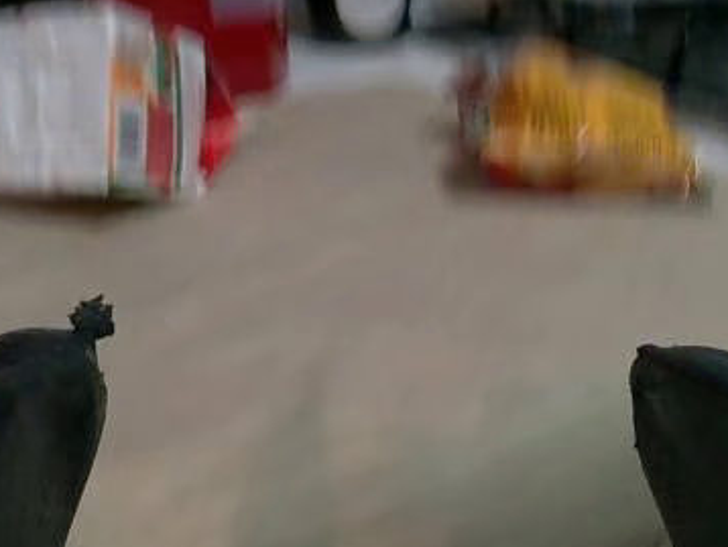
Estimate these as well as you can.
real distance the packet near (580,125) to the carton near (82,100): 19.3 centimetres
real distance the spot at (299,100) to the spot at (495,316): 29.1 centimetres
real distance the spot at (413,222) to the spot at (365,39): 37.2 centimetres
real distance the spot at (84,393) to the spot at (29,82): 26.8 centimetres
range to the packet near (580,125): 33.2 centimetres
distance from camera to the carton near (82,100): 31.4 centimetres
